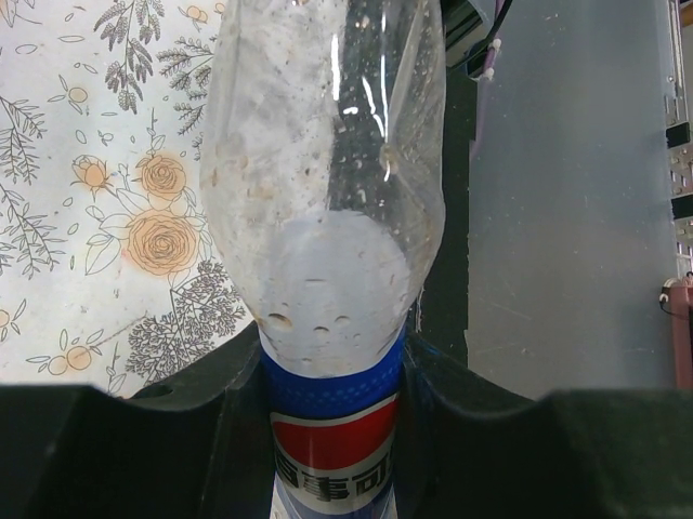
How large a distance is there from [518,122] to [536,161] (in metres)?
0.04

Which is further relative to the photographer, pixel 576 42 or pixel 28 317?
pixel 576 42

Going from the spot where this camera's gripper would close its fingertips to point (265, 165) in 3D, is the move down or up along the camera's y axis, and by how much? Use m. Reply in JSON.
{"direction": "up", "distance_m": 0.034}

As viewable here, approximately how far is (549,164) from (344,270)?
46.3cm

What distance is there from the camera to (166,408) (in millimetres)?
60

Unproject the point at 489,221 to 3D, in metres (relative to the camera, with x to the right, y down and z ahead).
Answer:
(0.143, -0.040, 0.398)

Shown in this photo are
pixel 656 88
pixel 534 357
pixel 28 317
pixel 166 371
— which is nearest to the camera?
pixel 28 317

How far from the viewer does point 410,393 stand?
0.08m

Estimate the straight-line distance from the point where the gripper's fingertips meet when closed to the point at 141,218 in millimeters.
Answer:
161

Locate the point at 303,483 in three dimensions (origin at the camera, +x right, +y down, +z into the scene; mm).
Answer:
(-8, 53, 102)

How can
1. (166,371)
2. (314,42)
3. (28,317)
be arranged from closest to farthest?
(314,42)
(28,317)
(166,371)

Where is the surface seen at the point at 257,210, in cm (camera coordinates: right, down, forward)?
(-1.3, -0.9, 6.9)

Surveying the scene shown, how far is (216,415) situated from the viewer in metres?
0.07

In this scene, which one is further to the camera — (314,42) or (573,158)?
(573,158)

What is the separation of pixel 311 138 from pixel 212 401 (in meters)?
0.04

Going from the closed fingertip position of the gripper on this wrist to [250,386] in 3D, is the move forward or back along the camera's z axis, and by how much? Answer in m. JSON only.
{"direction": "back", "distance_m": 0.062}

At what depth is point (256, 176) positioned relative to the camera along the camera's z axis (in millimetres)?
69

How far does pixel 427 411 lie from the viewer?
0.226ft

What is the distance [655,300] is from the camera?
0.52 metres

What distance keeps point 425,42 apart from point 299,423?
0.08 meters

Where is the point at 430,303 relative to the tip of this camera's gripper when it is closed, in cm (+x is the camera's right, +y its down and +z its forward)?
(7.7, 1.5, 19.9)

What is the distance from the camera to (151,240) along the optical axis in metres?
0.25

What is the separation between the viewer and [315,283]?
2.75 inches

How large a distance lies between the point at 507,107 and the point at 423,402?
43.7cm

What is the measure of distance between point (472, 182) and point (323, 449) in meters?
0.35

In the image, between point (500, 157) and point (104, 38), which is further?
point (500, 157)

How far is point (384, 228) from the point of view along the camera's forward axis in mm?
68
